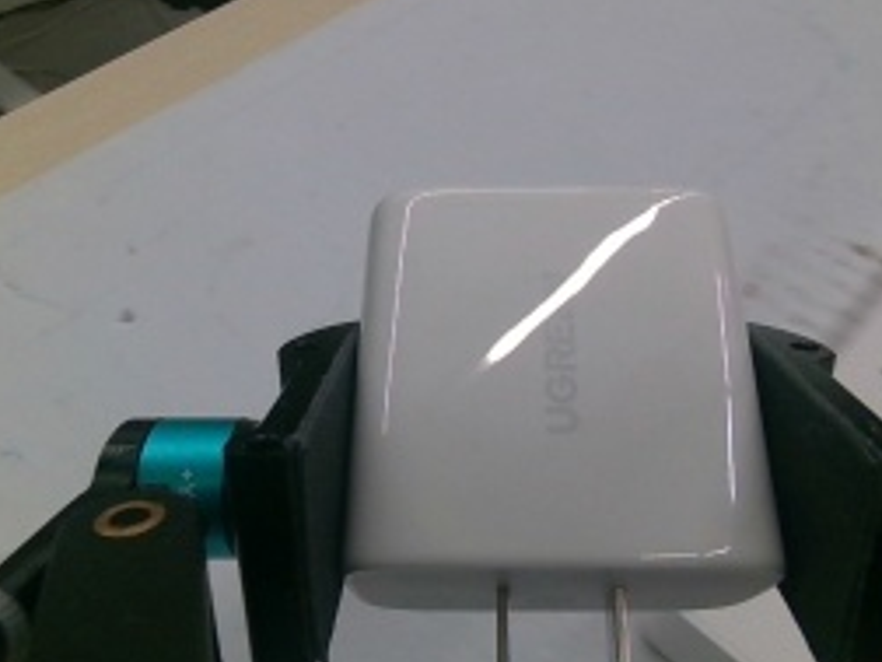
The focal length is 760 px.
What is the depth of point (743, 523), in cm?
8.3
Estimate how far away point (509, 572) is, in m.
0.085
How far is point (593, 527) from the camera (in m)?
0.084
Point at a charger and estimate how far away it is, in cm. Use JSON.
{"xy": [565, 492], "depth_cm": 8.6}
